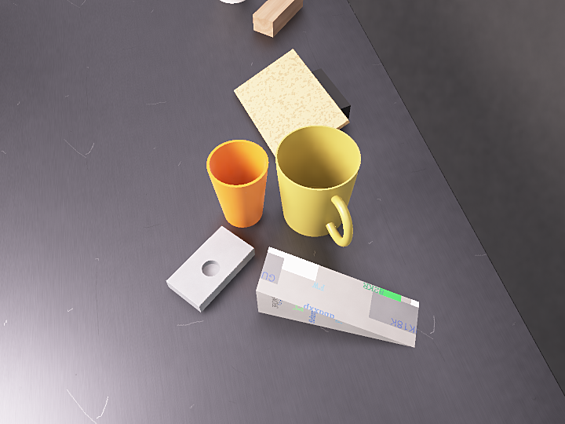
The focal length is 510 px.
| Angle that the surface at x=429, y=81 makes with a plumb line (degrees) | 0 |
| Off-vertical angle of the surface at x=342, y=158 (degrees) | 4 |
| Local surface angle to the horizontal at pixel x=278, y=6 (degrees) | 0 |
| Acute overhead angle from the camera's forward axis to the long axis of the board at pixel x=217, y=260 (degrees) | 39 |
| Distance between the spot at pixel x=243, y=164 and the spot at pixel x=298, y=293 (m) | 0.17 |
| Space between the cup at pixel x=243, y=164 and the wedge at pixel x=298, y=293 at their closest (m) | 0.06 |
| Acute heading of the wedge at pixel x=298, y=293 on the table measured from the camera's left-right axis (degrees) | 14 |
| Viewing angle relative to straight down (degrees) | 34 |
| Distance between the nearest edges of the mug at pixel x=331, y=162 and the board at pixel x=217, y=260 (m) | 0.06 |
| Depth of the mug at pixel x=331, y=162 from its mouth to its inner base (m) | 0.10 |
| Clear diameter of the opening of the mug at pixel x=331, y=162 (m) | 0.09 |
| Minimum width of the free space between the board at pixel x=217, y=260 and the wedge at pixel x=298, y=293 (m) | 0.03 |
